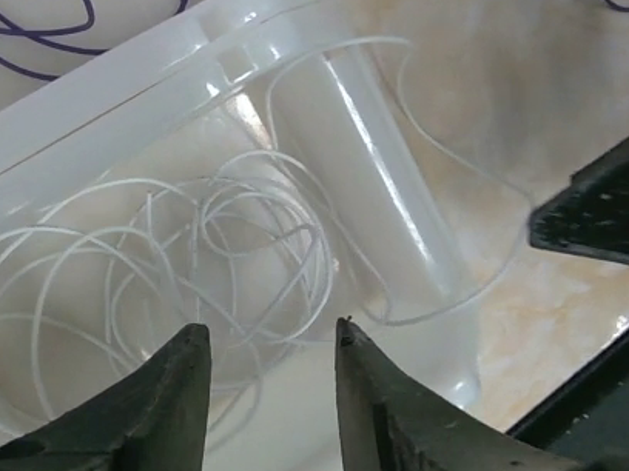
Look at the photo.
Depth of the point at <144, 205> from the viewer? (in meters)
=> 0.21 m
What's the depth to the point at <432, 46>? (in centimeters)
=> 25 cm
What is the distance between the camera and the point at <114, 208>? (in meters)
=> 0.21 m
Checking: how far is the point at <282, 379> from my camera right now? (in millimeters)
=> 227 mm
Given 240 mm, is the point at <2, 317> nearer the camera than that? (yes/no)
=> yes
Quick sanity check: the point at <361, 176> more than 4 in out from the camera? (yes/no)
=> yes
